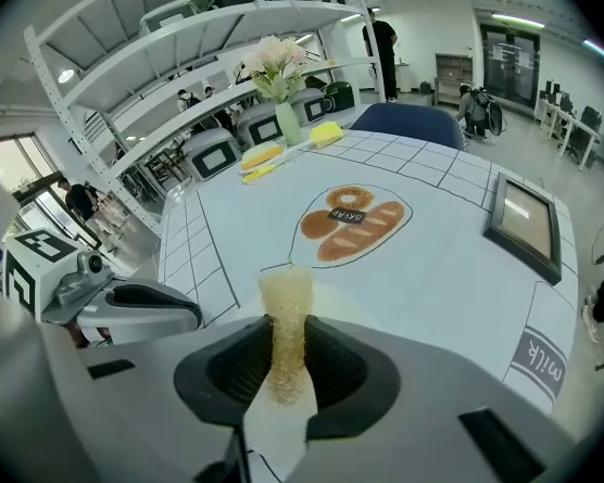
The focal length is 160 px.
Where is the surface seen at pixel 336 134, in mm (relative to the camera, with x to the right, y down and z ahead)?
(93, -277, 376)

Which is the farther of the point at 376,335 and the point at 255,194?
the point at 255,194

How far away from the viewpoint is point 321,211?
23.4 cm

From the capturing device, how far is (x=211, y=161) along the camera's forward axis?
31.42 inches

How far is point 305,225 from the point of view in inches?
8.88

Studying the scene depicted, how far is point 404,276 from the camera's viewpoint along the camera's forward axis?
0.145 meters

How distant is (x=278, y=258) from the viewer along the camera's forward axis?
0.202 metres

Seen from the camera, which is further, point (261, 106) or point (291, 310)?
point (261, 106)

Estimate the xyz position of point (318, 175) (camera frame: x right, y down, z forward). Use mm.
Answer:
(33, -127, 300)

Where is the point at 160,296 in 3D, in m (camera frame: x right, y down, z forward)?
(-0.137, 0.056, 0.123)

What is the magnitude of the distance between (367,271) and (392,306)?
0.041 m

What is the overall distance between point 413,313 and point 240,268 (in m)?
0.199

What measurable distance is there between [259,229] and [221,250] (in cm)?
7.1

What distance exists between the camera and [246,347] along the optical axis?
7.0 centimetres

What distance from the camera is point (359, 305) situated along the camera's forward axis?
134 millimetres

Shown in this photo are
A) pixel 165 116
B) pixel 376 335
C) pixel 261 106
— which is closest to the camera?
pixel 376 335

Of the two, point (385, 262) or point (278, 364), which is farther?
point (385, 262)

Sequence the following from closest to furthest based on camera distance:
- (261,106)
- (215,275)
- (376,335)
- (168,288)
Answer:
(376,335) < (168,288) < (215,275) < (261,106)

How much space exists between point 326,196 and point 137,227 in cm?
397.5

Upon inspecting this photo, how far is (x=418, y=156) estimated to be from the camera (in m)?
0.255

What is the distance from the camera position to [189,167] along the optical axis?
2.524 ft

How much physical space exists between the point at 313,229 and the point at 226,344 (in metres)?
0.174

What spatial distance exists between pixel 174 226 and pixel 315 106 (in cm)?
128.0
